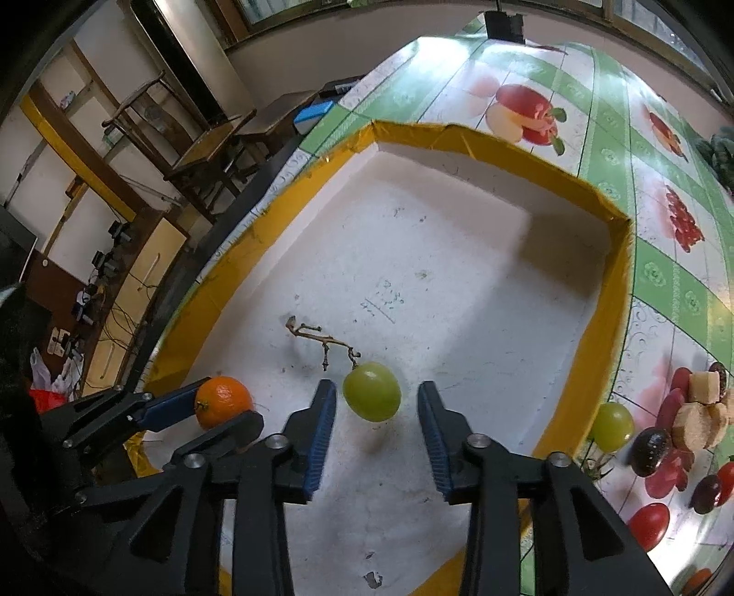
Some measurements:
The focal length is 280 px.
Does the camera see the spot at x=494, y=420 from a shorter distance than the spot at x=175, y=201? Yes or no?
yes
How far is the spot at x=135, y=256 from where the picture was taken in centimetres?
105.8
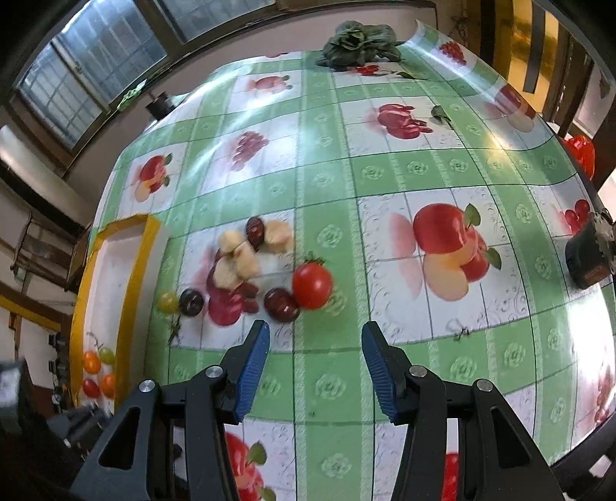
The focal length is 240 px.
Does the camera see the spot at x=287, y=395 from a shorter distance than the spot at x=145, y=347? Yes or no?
yes
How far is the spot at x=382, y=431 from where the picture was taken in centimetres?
13.7
